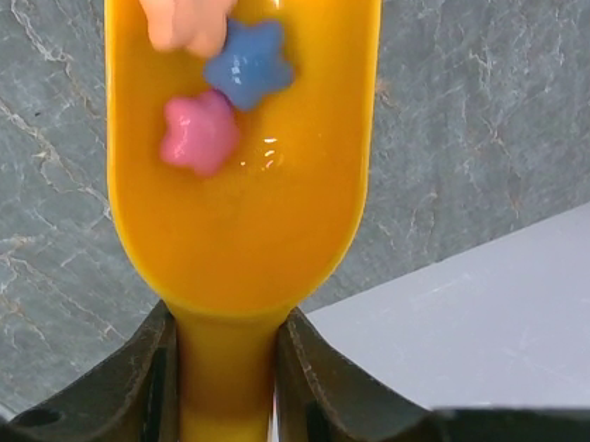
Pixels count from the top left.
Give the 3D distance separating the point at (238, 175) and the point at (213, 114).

15 mm.

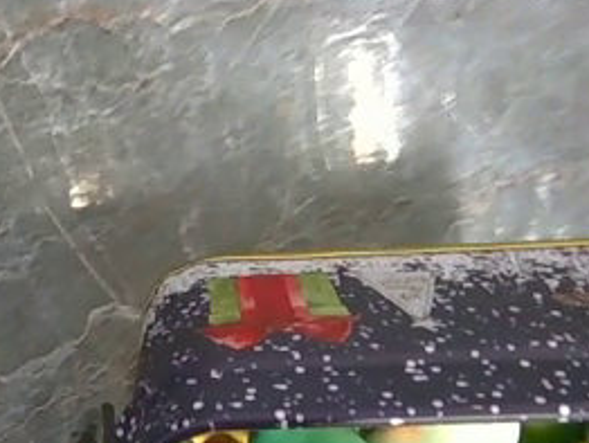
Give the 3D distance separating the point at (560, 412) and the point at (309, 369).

28 mm.

